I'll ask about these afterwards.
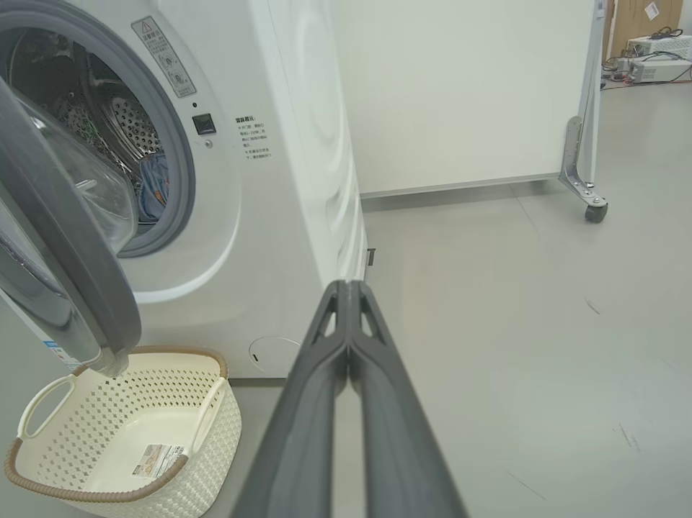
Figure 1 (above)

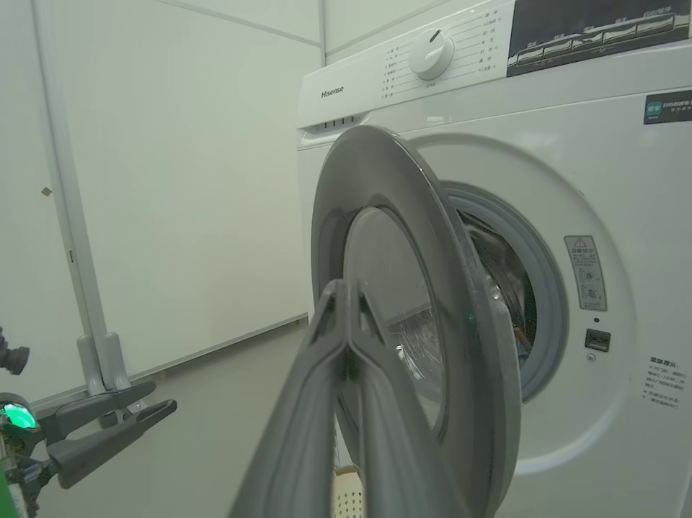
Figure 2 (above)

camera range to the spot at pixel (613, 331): 0.360 m.
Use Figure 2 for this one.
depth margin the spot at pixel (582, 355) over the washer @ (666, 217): 0.078 m.
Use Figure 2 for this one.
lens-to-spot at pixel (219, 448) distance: 0.903 m.
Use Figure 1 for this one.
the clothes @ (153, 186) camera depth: 0.569 m.
